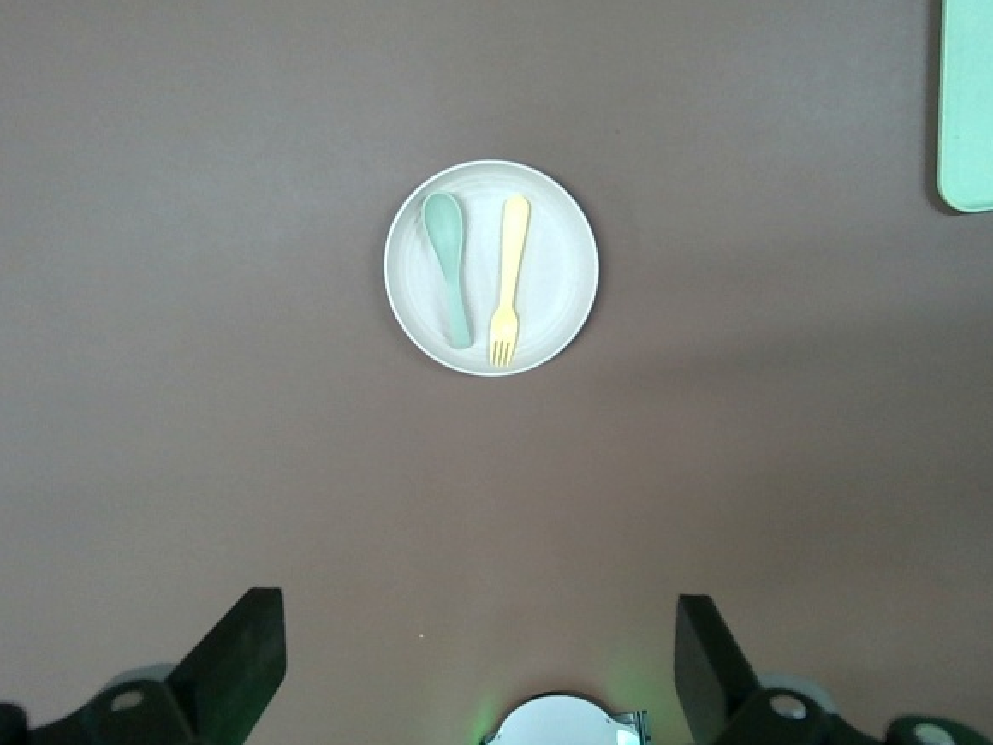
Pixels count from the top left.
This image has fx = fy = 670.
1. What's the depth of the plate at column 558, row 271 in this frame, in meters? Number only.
0.638
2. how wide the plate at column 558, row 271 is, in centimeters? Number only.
20.2
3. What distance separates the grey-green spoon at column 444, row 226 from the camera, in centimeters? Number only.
61.5
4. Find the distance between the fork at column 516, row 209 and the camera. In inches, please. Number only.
24.4
